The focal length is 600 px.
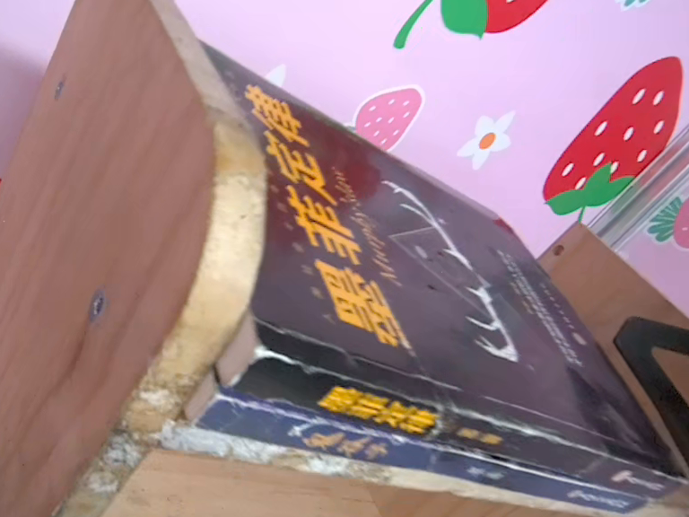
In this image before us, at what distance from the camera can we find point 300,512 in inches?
18.54

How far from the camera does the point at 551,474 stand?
21.9 centimetres

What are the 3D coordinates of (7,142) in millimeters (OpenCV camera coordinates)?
(-254, -83, 414)

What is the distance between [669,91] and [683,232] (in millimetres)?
167

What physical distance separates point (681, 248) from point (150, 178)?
0.83 m

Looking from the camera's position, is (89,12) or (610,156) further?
(610,156)

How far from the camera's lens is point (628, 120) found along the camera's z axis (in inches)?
31.02

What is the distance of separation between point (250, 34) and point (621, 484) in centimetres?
37.3

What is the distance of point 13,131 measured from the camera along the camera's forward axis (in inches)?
16.25

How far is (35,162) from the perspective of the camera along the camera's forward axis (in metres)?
0.24

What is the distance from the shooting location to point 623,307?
46.6 cm

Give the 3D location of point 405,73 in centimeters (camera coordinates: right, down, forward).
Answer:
(4.6, -15.3, 57.8)

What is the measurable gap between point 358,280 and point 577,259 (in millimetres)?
359

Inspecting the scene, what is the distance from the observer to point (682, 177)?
2.813ft

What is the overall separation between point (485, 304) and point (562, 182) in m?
0.60

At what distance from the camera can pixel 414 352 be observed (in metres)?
0.17

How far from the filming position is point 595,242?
0.50 metres

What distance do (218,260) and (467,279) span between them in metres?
0.15

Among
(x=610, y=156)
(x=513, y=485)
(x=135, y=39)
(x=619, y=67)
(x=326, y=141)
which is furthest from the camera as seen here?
(x=610, y=156)

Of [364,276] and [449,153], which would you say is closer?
[364,276]

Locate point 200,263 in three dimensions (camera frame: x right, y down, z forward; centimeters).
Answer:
(-3.0, 0.1, 12.0)

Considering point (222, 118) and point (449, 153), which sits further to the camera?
point (449, 153)

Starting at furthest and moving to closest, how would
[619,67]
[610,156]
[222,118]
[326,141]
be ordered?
[610,156] → [619,67] → [326,141] → [222,118]
